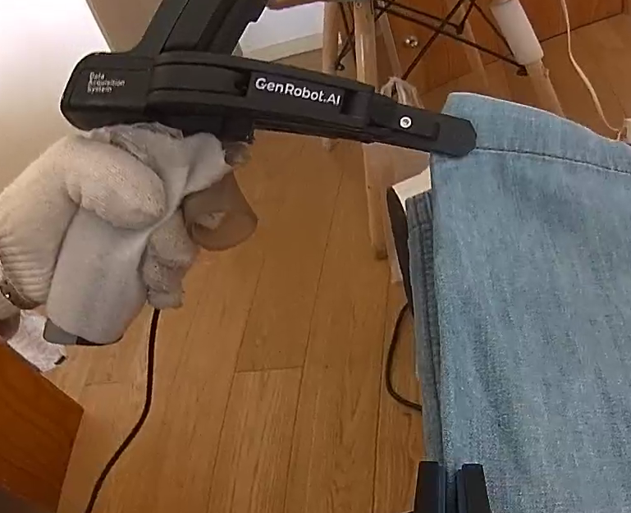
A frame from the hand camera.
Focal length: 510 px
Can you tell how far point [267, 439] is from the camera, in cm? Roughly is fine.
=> About 67 cm.
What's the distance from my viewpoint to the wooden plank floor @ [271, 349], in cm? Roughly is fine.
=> About 77 cm.
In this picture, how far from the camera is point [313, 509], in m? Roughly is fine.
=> About 0.58 m.
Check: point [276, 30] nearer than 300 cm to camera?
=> Yes.
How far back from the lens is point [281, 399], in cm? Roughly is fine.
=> About 70 cm.
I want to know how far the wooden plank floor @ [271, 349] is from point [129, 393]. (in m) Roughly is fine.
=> About 0.29 m.
